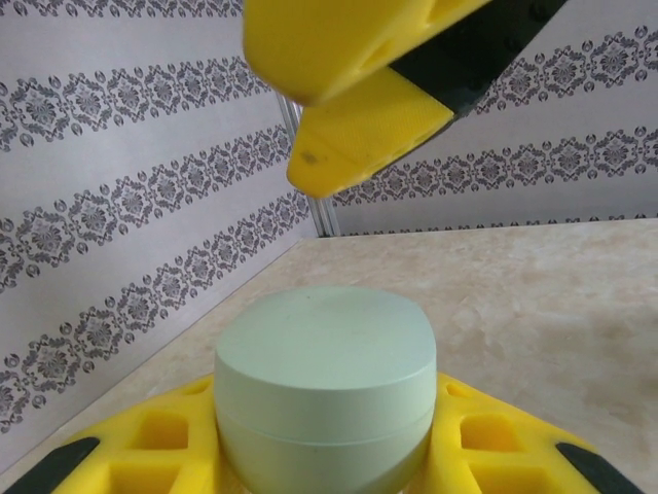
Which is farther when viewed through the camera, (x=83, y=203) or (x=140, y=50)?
(x=140, y=50)

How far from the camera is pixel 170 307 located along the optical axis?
59.3cm

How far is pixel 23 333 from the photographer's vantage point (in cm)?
43.8

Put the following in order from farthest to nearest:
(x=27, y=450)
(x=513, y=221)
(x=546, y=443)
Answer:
(x=513, y=221) > (x=27, y=450) > (x=546, y=443)

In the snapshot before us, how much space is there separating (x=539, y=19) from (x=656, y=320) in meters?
0.37

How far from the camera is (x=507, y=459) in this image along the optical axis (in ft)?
0.19

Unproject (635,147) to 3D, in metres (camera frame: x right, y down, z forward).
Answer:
(0.460, -0.150, 0.586)

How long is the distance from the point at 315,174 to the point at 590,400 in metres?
0.30

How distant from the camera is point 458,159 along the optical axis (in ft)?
2.37

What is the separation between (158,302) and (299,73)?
0.58 metres

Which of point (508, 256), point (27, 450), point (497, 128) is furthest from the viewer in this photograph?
point (497, 128)

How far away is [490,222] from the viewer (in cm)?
74.1

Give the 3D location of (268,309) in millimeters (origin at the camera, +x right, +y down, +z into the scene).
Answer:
(-11, 12, 83)

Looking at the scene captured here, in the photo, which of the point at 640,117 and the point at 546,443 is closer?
the point at 546,443

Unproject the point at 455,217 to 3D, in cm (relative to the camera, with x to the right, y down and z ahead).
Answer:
(25.5, -6.2, 77.0)

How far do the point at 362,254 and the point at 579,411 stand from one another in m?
0.43

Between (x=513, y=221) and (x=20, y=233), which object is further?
(x=513, y=221)

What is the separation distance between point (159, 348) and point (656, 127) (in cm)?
77.0

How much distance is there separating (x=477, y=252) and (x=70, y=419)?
57.0 cm

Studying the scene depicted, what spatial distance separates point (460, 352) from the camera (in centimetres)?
39.8

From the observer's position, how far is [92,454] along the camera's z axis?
0.06 meters

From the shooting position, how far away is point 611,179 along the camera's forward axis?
0.62 metres

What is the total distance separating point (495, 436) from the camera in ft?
0.22
